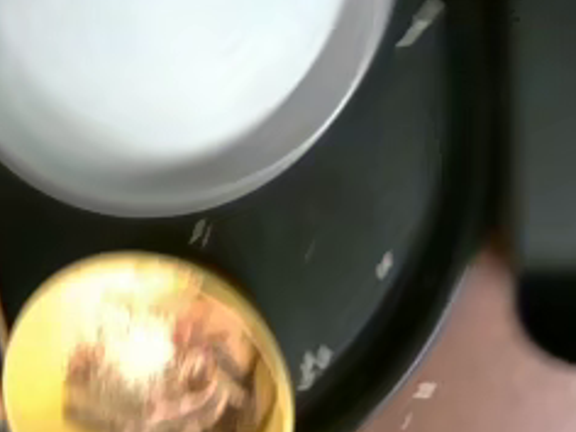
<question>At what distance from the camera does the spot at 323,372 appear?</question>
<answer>344 mm</answer>
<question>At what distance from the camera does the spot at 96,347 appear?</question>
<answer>347 mm</answer>
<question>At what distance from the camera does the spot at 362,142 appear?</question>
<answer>323 mm</answer>
